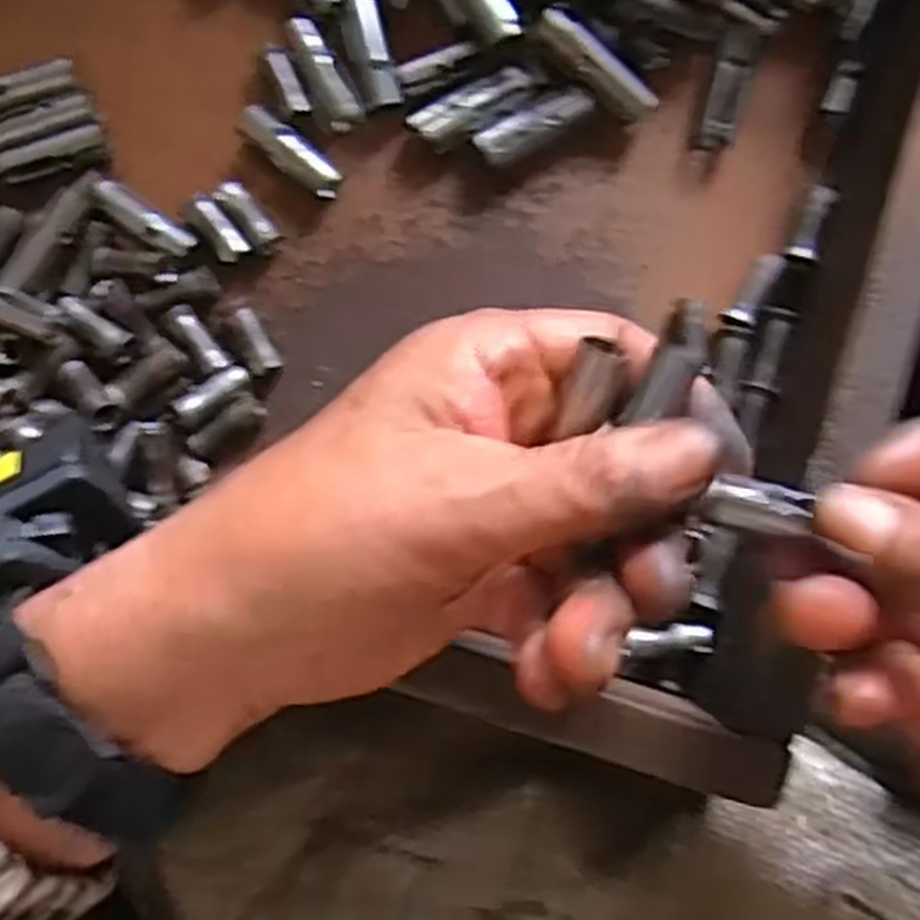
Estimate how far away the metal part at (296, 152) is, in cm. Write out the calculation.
Edge pixels: (243, 111), (337, 195)
True span ≈ 4.1 cm
Apparent span = √((337 - 243)² + (195 - 111)²) = 126 px
Focal length ≈ 1020 px
Distance from the camera = focal length · true span / apparent span = 1020 · 4.1 / 126 = 33.2 cm
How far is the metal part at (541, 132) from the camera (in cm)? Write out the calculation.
Edge pixels: (482, 157), (593, 97)
True span ≈ 4.0 cm
Apparent span = √((593 - 482)² + (157 - 97)²) = 126 px
Distance from the camera = focal length · true span / apparent span = 1020 · 4.0 / 126 = 32.4 cm
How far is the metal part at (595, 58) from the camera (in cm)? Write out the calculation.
Edge pixels: (540, 15), (646, 116)
True span ≈ 4.6 cm
Apparent span = √((646 - 540)² + (116 - 15)²) = 146 px
Distance from the camera = focal length · true span / apparent span = 1020 · 4.6 / 146 = 32.1 cm
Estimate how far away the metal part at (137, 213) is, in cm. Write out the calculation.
Edge pixels: (91, 185), (188, 253)
True span ≈ 3.8 cm
Apparent span = √((188 - 91)² + (253 - 185)²) = 118 px
Distance from the camera = focal length · true span / apparent span = 1020 · 3.8 / 118 = 32.8 cm
